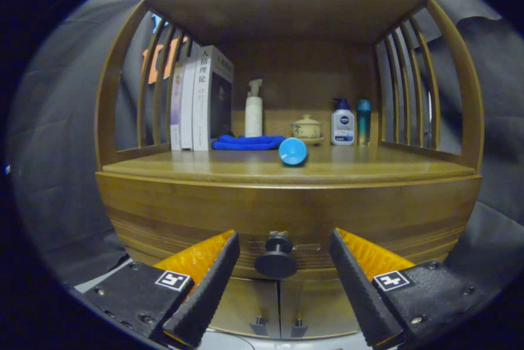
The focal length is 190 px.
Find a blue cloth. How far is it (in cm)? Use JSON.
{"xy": [248, 142], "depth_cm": 39.0}
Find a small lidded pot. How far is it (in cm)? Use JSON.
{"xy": [307, 128], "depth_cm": 44.2}
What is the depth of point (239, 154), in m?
0.32
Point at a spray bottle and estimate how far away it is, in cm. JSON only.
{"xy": [254, 109], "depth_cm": 46.7}
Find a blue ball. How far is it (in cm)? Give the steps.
Position in the image: (292, 150)
Opposite edges: (278, 152), (308, 152)
Size in the image = 308 − 278 = 30 px
Physical size ≈ 3.4 cm
Depth = focal length × physical size / size in the image = 190 × 3.4 / 30 = 21.5 cm
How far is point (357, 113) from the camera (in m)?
0.49
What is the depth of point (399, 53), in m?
0.31
